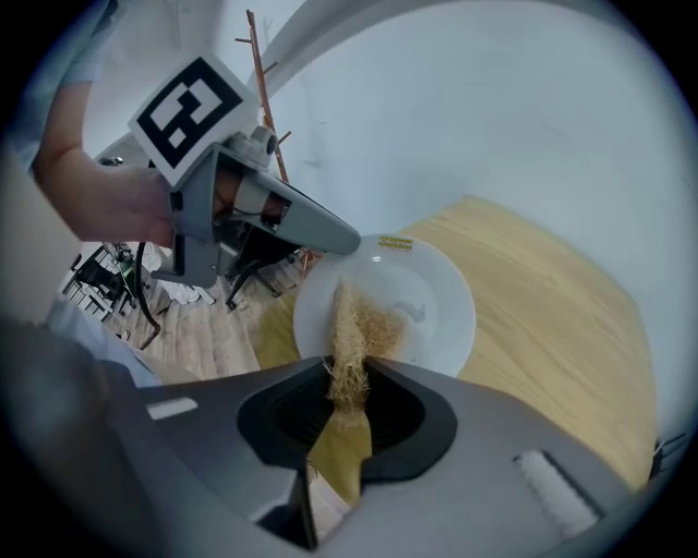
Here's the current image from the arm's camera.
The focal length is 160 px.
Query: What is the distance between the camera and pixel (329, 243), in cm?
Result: 11.7 cm
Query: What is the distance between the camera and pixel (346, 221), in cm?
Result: 94.2 cm
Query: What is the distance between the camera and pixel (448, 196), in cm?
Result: 42.5 cm
